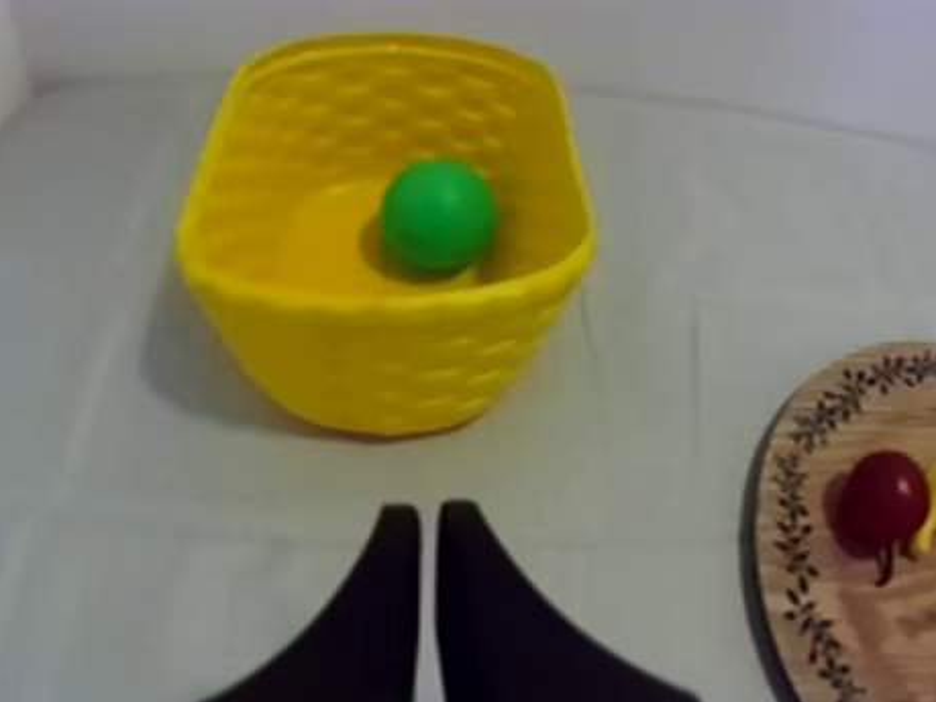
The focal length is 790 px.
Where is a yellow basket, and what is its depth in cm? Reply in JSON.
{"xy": [382, 356], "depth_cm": 35.0}
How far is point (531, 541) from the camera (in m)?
0.386
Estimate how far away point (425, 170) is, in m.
0.444
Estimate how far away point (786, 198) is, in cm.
53.3
